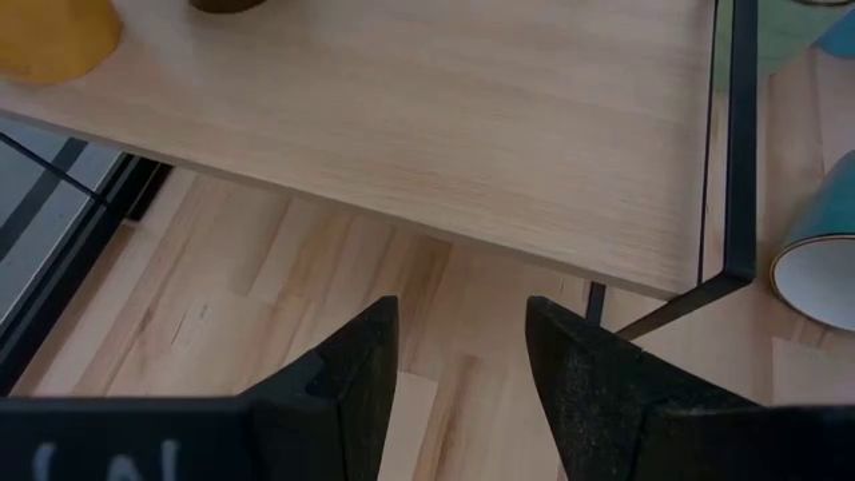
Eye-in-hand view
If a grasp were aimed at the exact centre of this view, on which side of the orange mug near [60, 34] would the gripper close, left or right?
Right
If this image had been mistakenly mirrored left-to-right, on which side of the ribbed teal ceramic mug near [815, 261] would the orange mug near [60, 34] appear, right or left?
Right
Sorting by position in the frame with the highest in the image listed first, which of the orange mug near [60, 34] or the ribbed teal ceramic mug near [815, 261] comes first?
The orange mug
